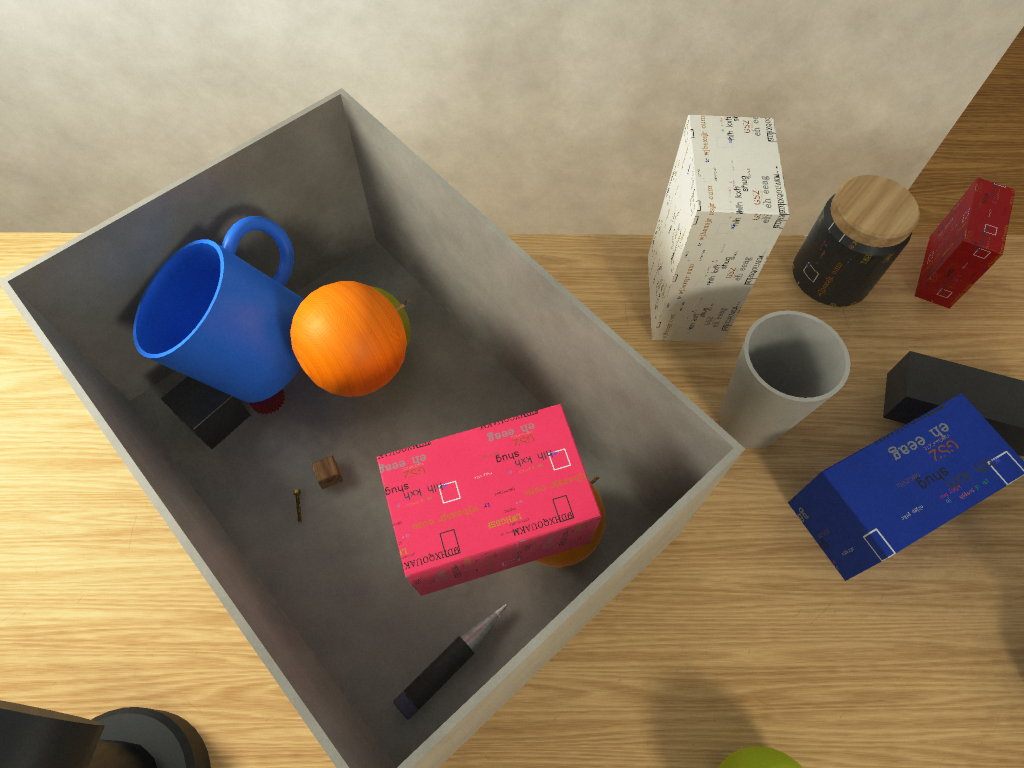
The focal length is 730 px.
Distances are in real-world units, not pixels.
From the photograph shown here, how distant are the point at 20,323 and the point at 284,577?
34.1cm

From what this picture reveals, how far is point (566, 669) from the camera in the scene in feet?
1.67

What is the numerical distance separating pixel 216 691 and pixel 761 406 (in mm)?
427

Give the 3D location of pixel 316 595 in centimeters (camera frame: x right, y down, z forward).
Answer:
(-14.2, 15.3, 52.8)

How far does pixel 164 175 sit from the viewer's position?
3.581 feet

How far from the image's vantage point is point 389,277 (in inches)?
25.93

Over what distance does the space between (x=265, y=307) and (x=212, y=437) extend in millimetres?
134

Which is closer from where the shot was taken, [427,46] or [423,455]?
[423,455]

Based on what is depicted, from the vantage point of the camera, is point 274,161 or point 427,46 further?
point 427,46

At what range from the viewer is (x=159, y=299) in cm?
52.6

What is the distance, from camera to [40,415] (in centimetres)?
59.5

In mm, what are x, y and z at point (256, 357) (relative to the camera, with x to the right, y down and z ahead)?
(-176, -18, 501)

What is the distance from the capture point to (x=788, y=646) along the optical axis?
20.41 inches

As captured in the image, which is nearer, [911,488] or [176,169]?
[911,488]

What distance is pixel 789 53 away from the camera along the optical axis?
0.91m

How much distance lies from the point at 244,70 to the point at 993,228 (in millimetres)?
850

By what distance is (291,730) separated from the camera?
490 millimetres
